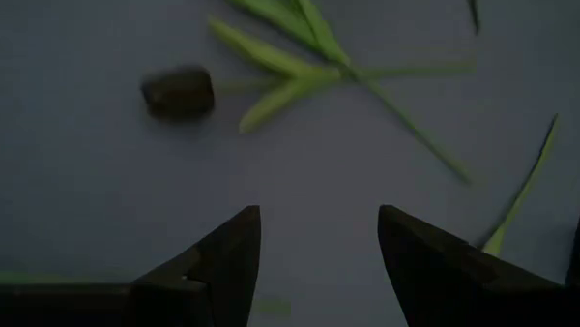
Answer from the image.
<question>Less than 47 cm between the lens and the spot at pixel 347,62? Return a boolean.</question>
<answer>True</answer>
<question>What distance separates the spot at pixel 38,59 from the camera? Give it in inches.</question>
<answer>7.8</answer>
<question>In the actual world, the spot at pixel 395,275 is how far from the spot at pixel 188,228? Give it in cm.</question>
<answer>15.3</answer>
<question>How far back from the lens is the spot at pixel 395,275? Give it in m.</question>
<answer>0.090</answer>
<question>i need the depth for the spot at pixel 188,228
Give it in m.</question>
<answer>0.207</answer>
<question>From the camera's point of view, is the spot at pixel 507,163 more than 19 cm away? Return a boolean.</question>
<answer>True</answer>
